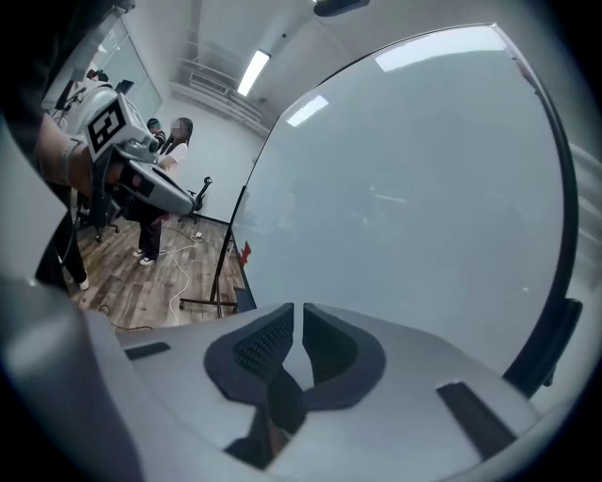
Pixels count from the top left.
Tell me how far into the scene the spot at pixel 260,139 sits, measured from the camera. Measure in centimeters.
342.1cm
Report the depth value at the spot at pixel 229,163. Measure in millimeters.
3199mm
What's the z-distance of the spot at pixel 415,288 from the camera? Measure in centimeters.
11.7cm
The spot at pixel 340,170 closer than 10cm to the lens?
No
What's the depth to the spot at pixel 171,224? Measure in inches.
89.4in
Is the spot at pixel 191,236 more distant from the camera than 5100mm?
No
